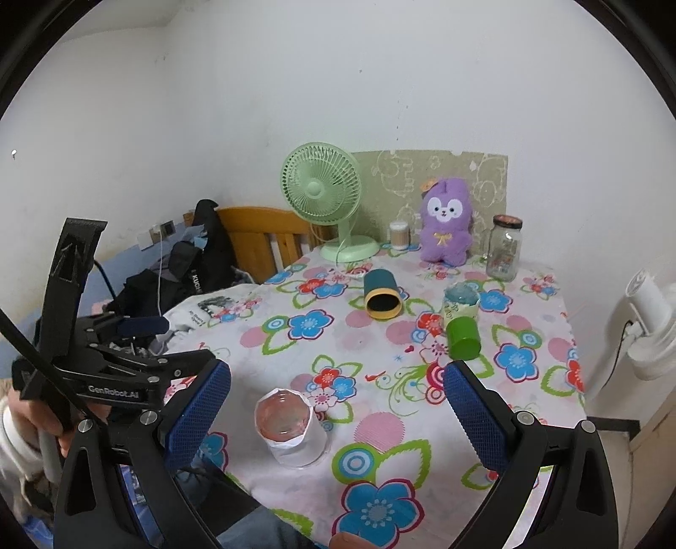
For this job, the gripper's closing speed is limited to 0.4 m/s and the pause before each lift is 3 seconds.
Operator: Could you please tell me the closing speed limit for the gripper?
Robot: 0.4 m/s
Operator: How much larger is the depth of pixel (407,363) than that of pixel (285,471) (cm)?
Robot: Approx. 12.7 cm.
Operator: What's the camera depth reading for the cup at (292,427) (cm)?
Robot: Approx. 22.5 cm.
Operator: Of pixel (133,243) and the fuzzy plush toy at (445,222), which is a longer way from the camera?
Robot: Pixel (133,243).
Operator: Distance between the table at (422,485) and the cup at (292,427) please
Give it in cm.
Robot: Approx. 15.3 cm.
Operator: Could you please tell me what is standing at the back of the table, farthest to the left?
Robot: It is a light green electric fan.
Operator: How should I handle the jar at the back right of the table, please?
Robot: Grip it gently and keep it upright.
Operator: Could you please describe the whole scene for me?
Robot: A table with a colourful floral cloth stands against a white wall, with several containers, a purple plush toy and a fan on it. A wooden headboard and some dark bags are to the left, and a white fan is partly visible at the right edge. Black gripper jaws with blue pads reach in from the bottom of the view.
